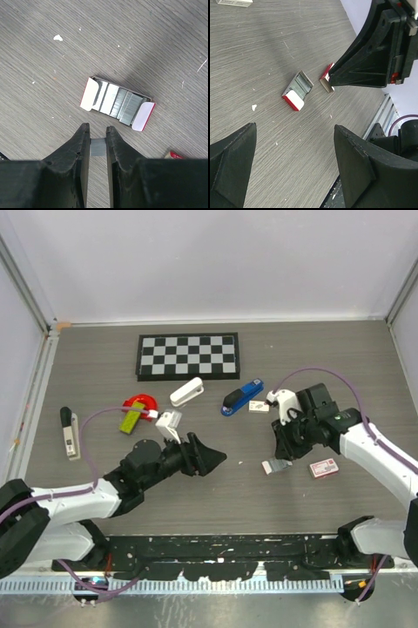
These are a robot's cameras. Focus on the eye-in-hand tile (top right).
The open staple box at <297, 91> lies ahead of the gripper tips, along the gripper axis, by 15 cm.
